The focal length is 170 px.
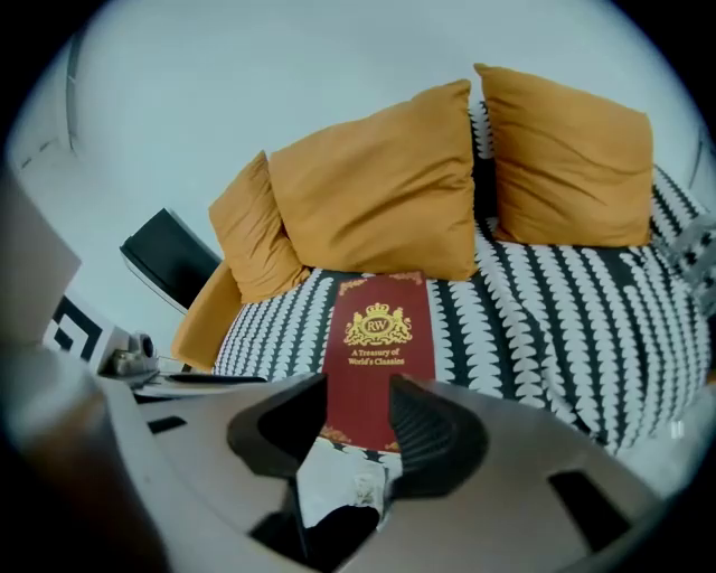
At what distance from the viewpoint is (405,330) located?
0.231 m

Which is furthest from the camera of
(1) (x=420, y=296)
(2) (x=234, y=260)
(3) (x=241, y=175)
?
(2) (x=234, y=260)

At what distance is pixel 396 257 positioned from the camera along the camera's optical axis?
308mm

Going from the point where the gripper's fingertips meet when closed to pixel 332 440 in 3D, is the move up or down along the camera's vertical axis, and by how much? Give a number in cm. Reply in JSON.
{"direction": "down", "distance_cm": 14.6}

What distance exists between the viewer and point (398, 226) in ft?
0.900

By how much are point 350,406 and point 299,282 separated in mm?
405

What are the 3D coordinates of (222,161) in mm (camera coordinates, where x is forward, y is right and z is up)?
(468, -544, 515)

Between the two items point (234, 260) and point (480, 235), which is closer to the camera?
point (480, 235)

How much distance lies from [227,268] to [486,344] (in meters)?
0.853

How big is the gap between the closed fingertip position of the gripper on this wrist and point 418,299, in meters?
0.177

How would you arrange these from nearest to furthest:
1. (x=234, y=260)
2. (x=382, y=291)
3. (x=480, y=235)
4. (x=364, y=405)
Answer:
(x=364, y=405) < (x=382, y=291) < (x=480, y=235) < (x=234, y=260)

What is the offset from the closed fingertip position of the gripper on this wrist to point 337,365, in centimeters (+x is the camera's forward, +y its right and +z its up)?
(13.7, -2.5, -6.1)

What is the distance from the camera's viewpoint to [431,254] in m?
0.275

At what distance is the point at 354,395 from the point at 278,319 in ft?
1.110

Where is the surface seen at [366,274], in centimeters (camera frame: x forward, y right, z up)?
(39.6, 1.9, 3.6)

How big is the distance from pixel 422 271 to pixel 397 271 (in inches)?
2.58

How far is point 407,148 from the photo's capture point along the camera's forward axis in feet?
0.661

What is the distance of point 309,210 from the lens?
35.4 cm

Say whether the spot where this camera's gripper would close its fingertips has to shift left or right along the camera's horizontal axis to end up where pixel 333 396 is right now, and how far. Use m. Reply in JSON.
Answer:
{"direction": "left", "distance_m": 0.027}

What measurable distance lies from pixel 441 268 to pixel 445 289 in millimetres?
42

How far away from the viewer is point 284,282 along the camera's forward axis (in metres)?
0.516

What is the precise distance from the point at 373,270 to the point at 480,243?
24.6 centimetres

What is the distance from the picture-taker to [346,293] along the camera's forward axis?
1.036ft

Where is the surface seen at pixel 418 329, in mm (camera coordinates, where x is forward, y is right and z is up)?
(223, 84, -55)

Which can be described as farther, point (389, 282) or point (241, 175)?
point (241, 175)

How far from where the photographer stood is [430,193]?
9.24 inches

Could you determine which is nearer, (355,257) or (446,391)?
(446,391)
